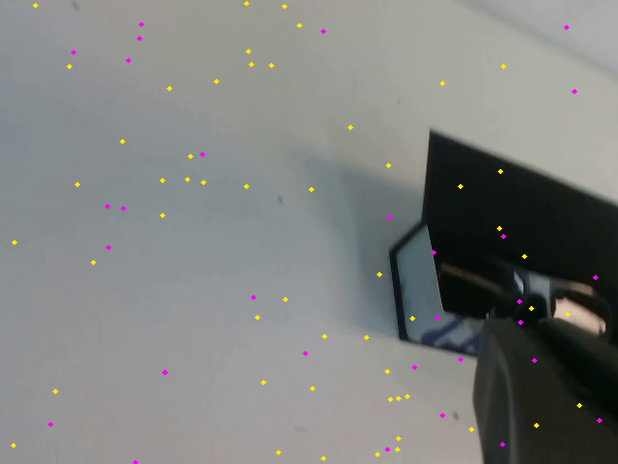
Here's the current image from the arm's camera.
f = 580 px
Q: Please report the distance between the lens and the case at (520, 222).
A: 36.0 cm
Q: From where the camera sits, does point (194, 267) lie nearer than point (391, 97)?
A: yes
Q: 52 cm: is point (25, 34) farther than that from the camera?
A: no
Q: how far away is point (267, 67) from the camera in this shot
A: 40.7 cm
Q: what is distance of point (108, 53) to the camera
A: 34.5 cm
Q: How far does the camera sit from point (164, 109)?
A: 33.9 cm
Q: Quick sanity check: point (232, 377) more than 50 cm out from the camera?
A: no
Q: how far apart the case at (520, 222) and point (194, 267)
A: 20.1 cm
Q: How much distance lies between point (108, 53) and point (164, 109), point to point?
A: 4.8 cm
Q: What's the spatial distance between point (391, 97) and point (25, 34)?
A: 25.7 cm
